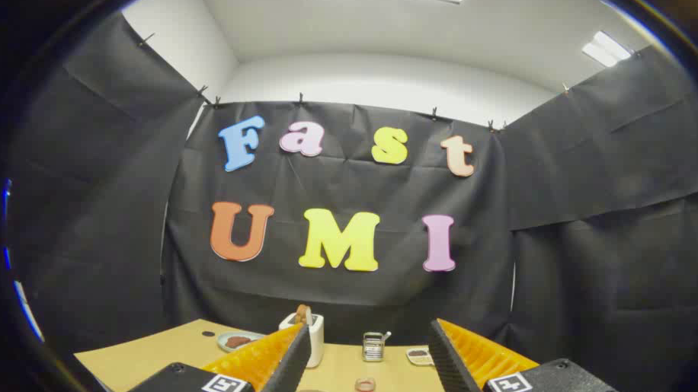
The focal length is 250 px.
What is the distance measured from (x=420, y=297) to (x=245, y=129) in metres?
1.474

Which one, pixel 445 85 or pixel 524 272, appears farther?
pixel 445 85

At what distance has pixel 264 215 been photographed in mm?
1159

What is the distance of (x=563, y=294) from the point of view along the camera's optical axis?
0.647 m

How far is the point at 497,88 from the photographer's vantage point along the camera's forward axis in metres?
1.835

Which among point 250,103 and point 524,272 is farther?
point 250,103

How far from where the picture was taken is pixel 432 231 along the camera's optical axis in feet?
3.556

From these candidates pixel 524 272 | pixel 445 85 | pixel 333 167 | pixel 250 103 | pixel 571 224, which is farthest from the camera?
pixel 445 85

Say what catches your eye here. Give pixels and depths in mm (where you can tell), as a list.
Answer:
- white cup (314, 338)
- small metal holder (373, 346): 657 mm
- small plate (225, 348): 594 mm
- table (140, 361)

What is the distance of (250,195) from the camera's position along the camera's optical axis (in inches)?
48.20

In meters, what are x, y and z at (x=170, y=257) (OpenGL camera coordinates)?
(-0.981, -0.333, -1.061)

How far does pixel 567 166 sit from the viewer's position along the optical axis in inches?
31.53

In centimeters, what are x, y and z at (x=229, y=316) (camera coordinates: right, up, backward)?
(-56.7, -60.5, -92.7)

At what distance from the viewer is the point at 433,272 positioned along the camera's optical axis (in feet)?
3.276

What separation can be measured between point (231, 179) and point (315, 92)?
100.7cm

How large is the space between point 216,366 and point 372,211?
1099mm

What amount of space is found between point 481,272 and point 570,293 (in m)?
0.457

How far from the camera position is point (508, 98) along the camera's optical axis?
1.779 m
